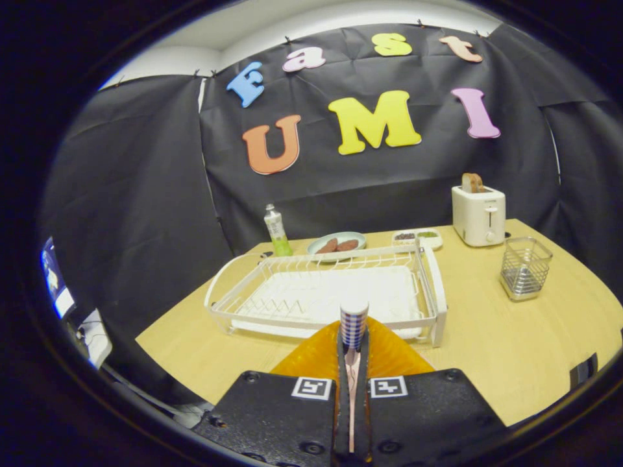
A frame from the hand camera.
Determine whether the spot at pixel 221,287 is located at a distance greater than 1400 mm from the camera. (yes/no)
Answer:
no
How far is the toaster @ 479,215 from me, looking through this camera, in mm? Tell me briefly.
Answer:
425 mm.
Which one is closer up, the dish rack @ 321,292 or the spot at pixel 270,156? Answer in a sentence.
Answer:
The dish rack @ 321,292 is closer.
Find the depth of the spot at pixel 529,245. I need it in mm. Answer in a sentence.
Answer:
It's 340 mm away.
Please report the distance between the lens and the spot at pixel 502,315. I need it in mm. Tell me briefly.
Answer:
Depth: 207 mm.
